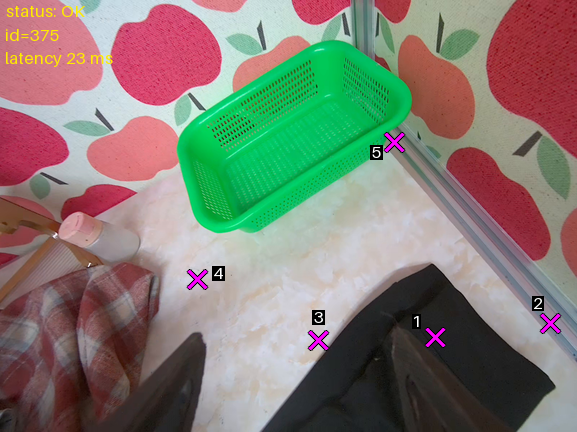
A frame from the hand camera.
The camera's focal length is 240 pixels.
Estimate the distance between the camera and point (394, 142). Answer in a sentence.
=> Relative to the camera, point (394, 142) sits at a depth of 0.452 m.
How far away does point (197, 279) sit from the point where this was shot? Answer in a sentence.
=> By my estimate, point (197, 279) is 0.433 m from the camera.
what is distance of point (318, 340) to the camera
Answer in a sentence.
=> The range from the camera to point (318, 340) is 0.338 m.
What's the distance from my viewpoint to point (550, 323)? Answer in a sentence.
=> By my estimate, point (550, 323) is 0.277 m from the camera.
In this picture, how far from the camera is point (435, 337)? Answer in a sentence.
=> The camera sees point (435, 337) at a depth of 0.270 m.
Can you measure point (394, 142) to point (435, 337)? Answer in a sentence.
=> In the real scene, point (394, 142) and point (435, 337) are separated by 0.319 m, point to point.
